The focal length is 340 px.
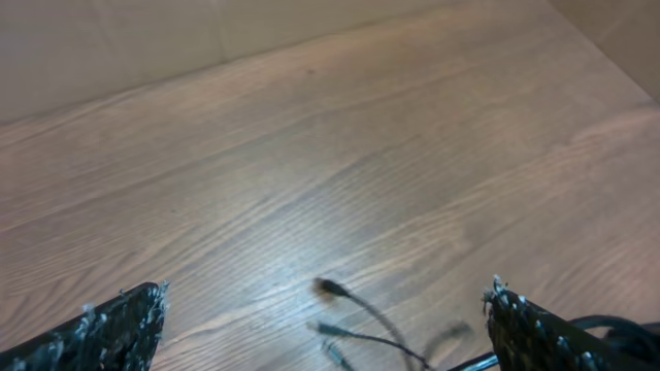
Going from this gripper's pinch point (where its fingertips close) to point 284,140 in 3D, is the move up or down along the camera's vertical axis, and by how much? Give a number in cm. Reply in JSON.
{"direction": "up", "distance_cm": 10.3}

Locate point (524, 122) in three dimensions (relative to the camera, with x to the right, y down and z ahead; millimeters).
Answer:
(344, -114, 592)

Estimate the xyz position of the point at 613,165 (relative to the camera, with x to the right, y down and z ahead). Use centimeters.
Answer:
(48.9, -3.6, 57.5)

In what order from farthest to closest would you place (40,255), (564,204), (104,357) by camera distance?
(564,204) > (40,255) > (104,357)

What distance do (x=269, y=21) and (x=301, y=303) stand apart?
0.438 metres

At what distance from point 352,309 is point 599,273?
1.217ft

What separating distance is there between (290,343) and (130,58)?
453 mm

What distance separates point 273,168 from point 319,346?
0.808 ft

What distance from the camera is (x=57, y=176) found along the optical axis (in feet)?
1.459

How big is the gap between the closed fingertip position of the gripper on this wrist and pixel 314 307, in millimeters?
341

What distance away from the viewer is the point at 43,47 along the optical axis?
41.8cm

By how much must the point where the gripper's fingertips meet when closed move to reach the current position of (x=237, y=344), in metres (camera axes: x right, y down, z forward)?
(-0.107, 0.150, 0.291)

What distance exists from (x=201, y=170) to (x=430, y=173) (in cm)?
34.1

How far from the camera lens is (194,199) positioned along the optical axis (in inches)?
17.92

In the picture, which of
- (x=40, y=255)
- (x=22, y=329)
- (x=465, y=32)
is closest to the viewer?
(x=22, y=329)

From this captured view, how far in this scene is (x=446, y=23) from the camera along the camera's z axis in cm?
68.6

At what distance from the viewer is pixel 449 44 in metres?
0.657

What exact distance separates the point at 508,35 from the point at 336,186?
523mm

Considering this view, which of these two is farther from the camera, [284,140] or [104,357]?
[284,140]

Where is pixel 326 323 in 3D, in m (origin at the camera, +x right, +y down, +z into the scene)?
(-0.006, 0.168, 0.409)

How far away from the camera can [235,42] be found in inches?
21.47

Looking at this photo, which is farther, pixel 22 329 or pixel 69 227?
pixel 69 227

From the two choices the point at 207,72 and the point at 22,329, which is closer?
the point at 22,329

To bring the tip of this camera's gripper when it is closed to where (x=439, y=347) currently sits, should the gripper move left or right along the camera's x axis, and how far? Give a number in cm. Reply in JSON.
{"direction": "right", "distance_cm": 13.6}

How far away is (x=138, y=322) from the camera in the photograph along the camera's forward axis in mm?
83

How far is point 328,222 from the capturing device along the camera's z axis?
0.465 meters

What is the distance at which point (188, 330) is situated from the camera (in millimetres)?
386
